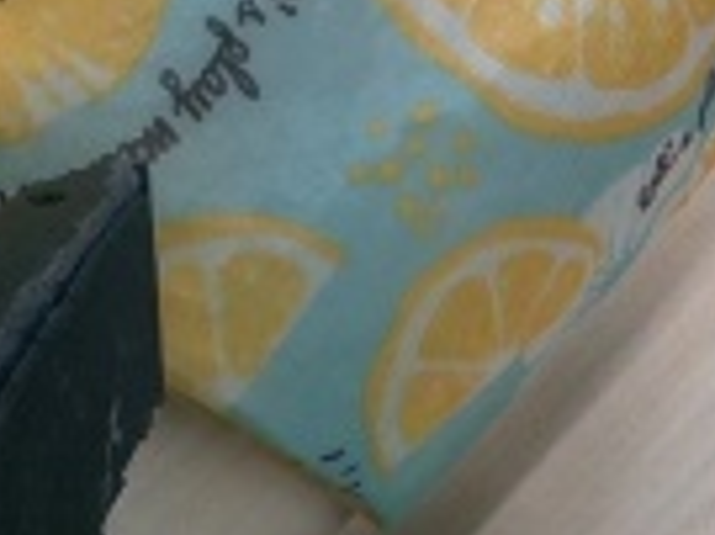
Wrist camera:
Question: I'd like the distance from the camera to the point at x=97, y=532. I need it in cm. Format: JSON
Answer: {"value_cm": 8.6}

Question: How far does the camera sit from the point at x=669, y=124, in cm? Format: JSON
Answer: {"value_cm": 13.0}

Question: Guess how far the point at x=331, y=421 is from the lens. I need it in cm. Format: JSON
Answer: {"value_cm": 10.9}

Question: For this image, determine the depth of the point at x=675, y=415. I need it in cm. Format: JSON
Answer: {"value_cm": 15.2}

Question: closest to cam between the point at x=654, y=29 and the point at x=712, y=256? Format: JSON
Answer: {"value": "point at x=654, y=29"}

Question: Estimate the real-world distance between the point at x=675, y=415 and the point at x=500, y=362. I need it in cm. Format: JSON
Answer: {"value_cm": 4.7}

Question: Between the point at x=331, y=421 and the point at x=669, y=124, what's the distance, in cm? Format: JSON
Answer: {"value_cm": 5.4}

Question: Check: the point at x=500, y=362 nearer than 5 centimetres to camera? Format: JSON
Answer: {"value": false}

